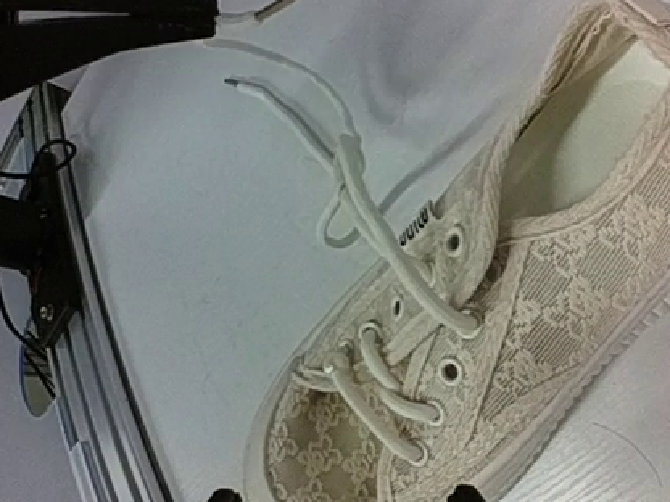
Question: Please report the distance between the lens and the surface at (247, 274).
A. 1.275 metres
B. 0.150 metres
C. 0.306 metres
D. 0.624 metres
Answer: C.

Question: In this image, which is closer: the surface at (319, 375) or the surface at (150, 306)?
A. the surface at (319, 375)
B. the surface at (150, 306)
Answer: A.

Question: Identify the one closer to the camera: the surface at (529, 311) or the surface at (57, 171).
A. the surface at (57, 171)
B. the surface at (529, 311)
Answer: B.

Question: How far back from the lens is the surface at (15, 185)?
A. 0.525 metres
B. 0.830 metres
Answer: A.

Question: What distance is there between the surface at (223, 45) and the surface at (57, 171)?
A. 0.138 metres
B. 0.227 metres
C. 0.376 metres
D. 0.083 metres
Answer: B.

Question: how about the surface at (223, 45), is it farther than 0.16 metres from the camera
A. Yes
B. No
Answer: A.

